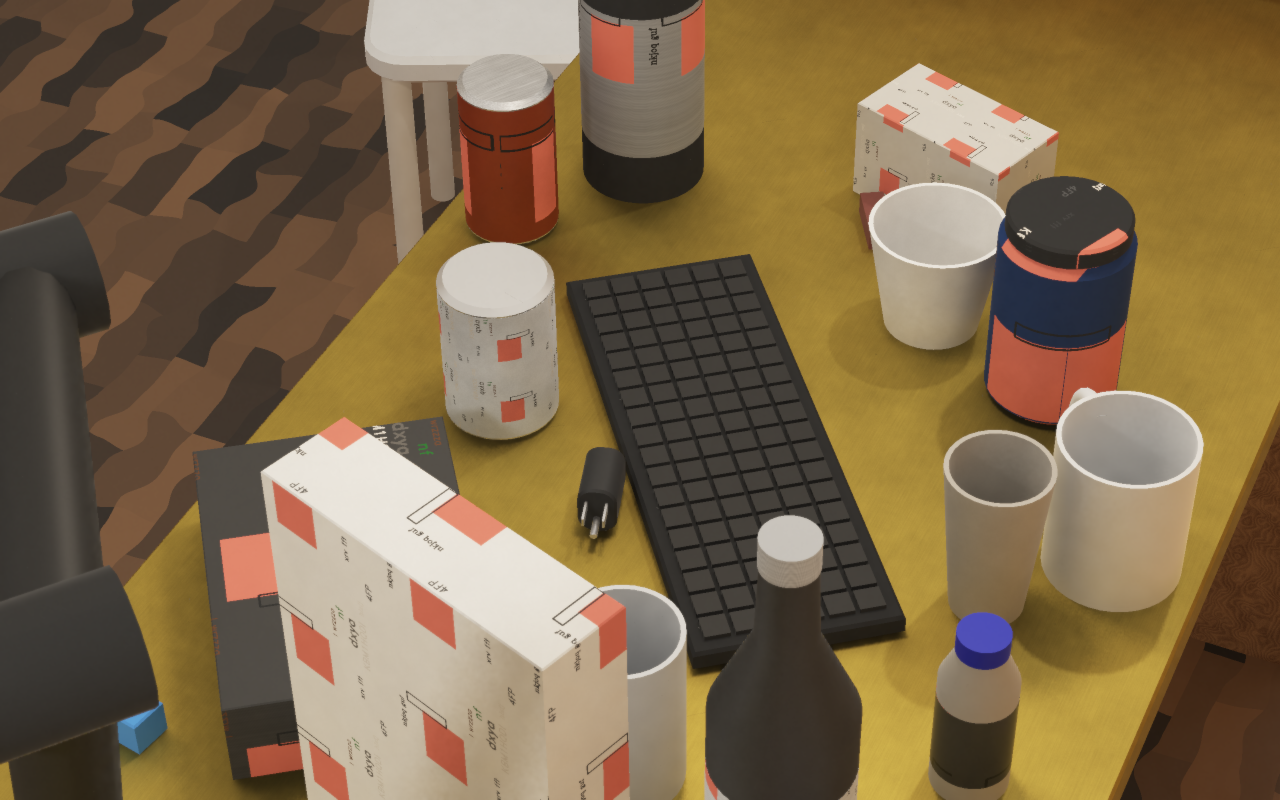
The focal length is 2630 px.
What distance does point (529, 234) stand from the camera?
184.1cm

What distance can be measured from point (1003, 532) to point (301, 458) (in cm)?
45.0

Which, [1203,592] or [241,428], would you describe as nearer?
[1203,592]

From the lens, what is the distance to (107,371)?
9.384 ft

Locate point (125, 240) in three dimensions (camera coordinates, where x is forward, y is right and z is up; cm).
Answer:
(303.3, -59.2, 18.4)

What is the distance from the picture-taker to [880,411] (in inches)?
67.50

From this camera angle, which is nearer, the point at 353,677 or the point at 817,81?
the point at 353,677

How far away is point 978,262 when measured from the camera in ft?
5.580

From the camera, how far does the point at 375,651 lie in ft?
4.122

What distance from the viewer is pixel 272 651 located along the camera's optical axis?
4.854ft

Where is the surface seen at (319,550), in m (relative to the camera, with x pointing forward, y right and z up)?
(1.244, -0.151, -0.071)

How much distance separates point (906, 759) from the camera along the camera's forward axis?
149.3 centimetres

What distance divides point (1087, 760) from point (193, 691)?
0.517m

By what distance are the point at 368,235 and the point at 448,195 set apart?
11.1cm

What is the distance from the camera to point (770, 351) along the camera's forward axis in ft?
5.691

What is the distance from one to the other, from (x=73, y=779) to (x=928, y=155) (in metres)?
1.008

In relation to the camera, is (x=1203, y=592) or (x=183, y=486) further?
(x=183, y=486)

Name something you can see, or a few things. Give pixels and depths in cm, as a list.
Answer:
- can (498, 340): 163.7 cm
- mug (1114, 522): 153.0 cm
